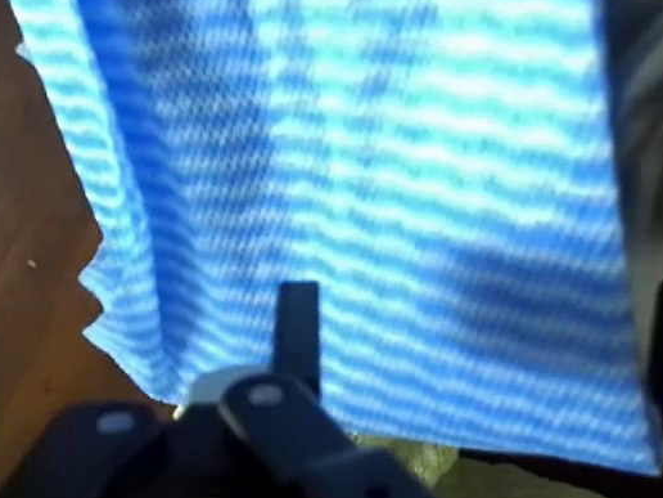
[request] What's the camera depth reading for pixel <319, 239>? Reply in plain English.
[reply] Pixel <319, 239> sits 0.187 m from the camera.
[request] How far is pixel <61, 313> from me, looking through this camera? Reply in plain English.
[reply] The image puts pixel <61, 313> at a depth of 0.337 m.
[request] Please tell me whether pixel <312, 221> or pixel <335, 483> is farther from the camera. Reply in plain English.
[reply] Between pixel <312, 221> and pixel <335, 483>, the object deeper in the scene is pixel <312, 221>.
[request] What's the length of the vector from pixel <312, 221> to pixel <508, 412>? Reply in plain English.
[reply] A string stretched from pixel <312, 221> to pixel <508, 412> would measure 0.052 m.
